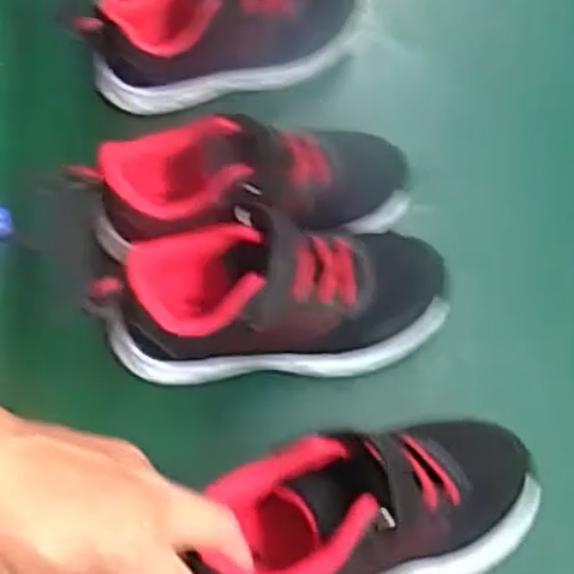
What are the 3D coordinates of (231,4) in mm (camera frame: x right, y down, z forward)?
(-38, -190, 561)

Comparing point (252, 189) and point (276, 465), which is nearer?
point (276, 465)

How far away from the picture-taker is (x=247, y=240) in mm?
467

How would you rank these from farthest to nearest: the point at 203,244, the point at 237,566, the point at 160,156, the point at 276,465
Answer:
1. the point at 160,156
2. the point at 203,244
3. the point at 276,465
4. the point at 237,566

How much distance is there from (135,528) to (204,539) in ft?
0.15

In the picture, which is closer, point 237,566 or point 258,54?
point 237,566

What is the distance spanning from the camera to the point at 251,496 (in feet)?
1.34

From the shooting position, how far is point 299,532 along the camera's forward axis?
419 millimetres

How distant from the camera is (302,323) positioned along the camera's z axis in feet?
1.57

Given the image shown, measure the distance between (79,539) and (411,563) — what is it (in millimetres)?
187

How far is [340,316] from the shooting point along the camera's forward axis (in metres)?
0.48

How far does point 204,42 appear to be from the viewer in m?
0.55

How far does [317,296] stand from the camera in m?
0.47

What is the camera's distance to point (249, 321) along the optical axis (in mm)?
448

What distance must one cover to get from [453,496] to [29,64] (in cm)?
40.8

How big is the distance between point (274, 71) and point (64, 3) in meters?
0.15

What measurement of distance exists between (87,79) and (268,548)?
0.34m

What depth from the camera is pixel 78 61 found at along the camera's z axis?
0.57 meters

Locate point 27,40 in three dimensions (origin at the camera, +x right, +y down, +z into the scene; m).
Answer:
(-0.187, -0.178, 0.591)

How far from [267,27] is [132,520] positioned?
374mm

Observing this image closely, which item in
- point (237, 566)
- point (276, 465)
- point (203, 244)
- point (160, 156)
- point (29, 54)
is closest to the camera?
point (237, 566)

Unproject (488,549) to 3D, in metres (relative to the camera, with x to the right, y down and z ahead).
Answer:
(0.099, 0.130, 0.435)

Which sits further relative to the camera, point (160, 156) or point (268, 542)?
point (160, 156)
